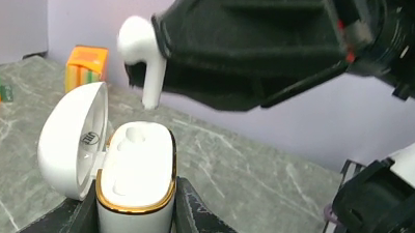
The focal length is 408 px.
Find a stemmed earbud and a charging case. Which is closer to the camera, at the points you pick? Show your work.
Stemmed earbud: pixel (141, 52), depth ≈ 12.9 cm
Charging case: pixel (135, 202), depth ≈ 10.8 cm
Comparison: 10.8 < 12.9
Closer to the camera: charging case
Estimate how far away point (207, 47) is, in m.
0.136
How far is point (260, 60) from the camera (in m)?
0.150
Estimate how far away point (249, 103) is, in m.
0.188
